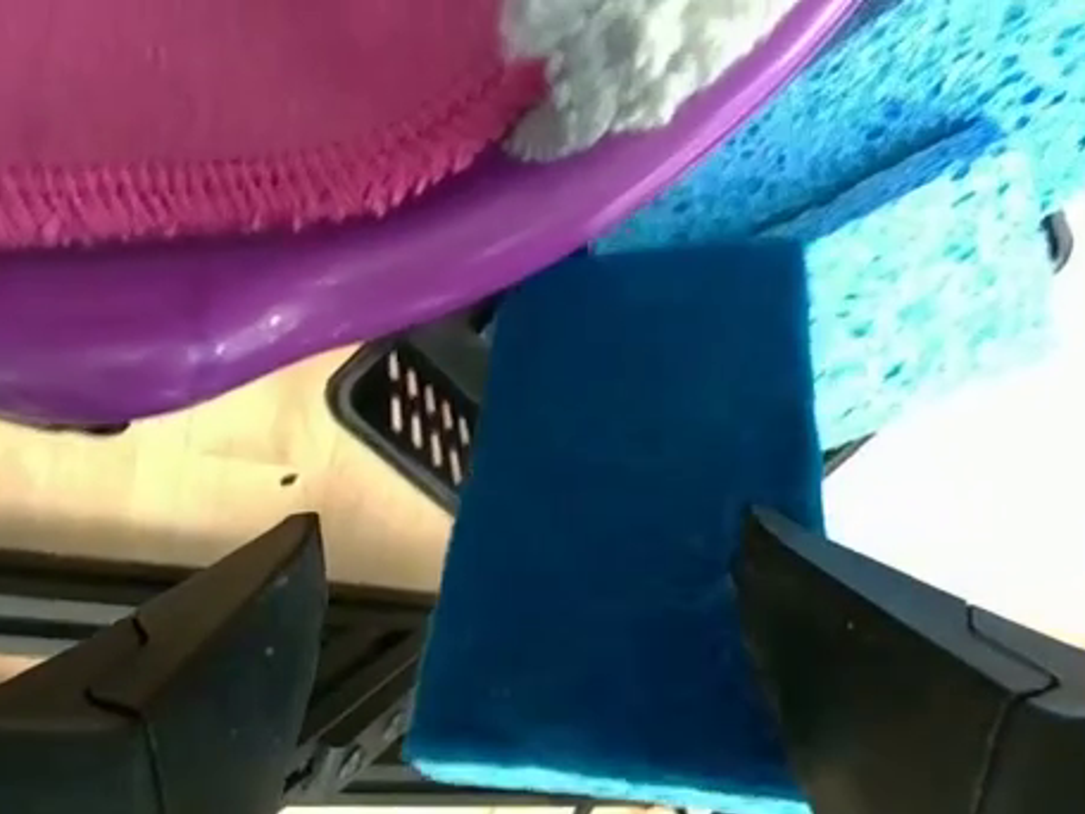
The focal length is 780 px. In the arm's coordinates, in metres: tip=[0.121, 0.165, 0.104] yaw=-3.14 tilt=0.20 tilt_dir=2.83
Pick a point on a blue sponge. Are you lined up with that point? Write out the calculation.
Blue sponge: at (586, 693)
Going straight down, the gripper lands at: (508, 485)
Offset right in the picture ≈ 0.004 m
Offset up in the picture ≈ -0.014 m
Picture right, in the arm's axes = (cos(yaw), sin(yaw)) = (cos(-3.14), sin(-3.14)) = (-1.000, -0.002)
Picture up, in the arm's axes = (-sin(yaw), cos(yaw)) = (0.002, -1.000)
Move = offset right × picture right + offset up × picture up = 0.004 × (-1.000, -0.002) + (-0.014) × (0.002, -1.000) = (-0.004, 0.014) m
New position = tip + move = (0.121, 0.165) + (-0.004, 0.014) = (0.117, 0.179) m
Length of the move = √((-0.004)² + 0.014²) = 0.015 m
Lined up (within 0.02 m)? 0.015 < 0.02, so yes
